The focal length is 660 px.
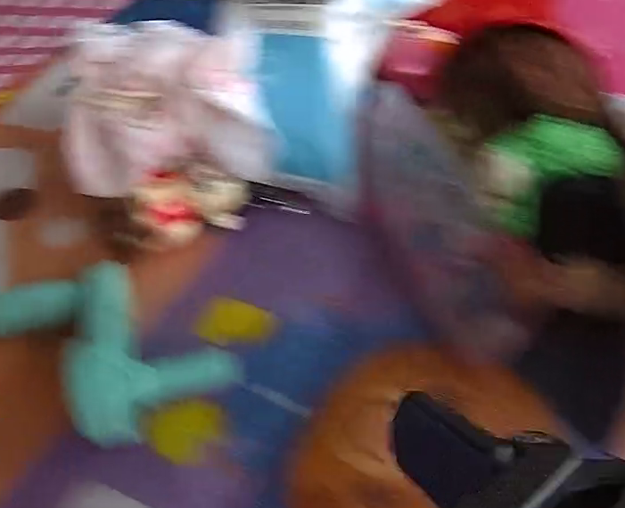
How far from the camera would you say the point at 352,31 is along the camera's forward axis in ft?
0.849

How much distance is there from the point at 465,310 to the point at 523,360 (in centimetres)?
2.5

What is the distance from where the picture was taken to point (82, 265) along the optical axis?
8.18 inches

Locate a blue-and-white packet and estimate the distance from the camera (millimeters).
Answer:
(311,65), 250 millimeters

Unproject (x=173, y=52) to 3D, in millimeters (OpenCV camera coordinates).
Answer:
(-53, -80, 251)

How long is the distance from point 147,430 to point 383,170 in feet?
0.437

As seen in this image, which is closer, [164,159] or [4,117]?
[164,159]

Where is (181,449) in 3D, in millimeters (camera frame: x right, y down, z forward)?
(-32, 50, 160)

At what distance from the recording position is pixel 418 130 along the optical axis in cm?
24.9

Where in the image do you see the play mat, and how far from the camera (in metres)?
(10, 37), 0.388 metres

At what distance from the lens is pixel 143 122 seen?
0.771 feet

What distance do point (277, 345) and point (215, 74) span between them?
0.338ft

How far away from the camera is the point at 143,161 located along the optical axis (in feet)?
0.761

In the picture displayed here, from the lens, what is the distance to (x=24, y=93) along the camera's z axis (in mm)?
306

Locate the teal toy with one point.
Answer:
(116, 360)

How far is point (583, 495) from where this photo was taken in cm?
8.0

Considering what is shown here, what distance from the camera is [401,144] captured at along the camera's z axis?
0.249 metres

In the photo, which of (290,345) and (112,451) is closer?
(112,451)

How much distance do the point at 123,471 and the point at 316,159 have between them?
0.443 ft

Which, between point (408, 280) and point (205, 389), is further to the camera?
point (408, 280)
